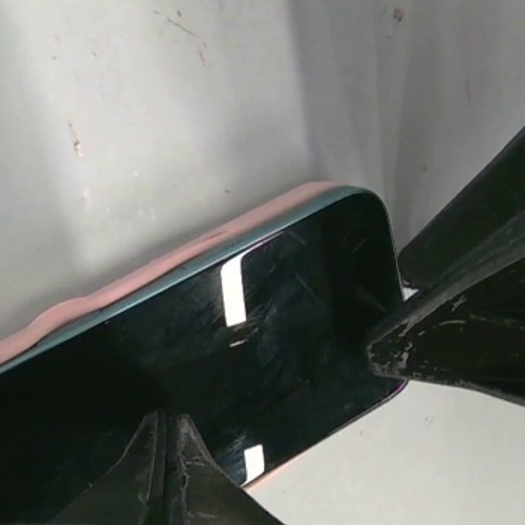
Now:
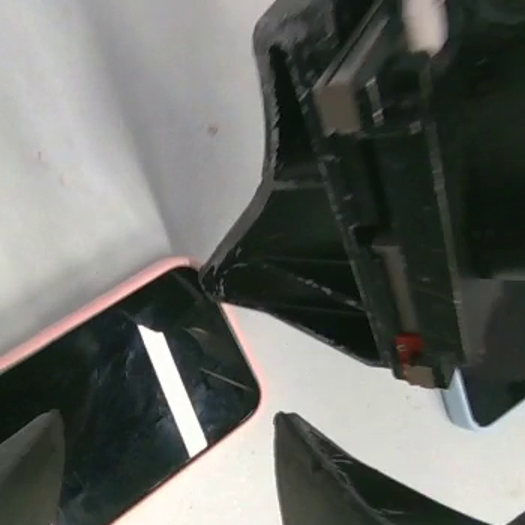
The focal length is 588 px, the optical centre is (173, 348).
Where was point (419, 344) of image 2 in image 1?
moved
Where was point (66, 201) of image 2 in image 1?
[204, 84]
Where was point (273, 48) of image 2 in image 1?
moved
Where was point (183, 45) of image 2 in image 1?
out of view
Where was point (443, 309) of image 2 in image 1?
moved
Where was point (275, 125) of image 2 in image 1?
moved
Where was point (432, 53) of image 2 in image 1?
out of view
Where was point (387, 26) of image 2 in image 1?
out of view
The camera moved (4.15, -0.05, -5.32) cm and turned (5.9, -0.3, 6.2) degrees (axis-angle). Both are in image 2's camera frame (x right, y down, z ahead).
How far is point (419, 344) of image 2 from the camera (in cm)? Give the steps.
In image 1: it moved, so can't triangulate
Depth ≈ 14.7 cm
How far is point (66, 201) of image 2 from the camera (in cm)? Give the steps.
In image 1: (204, 84)
Lens distortion: small
With the camera's turn undone = (204, 84) rotated by (-5.9, 0.3, -6.2) degrees = (181, 152)
Disparity in x = 181 − 66 = 115 px
Pixels from centre = 181 − 173 = 8 px
Depth = (focal length × move right − pixels from centre × move ahead) ÷ disparity = (588 × 4.15 − 8 × (-5.32)) ÷ 115 = (2440.2 − (-42.56)) ÷ 115 = 2482.76 ÷ 115 = 21.6 cm
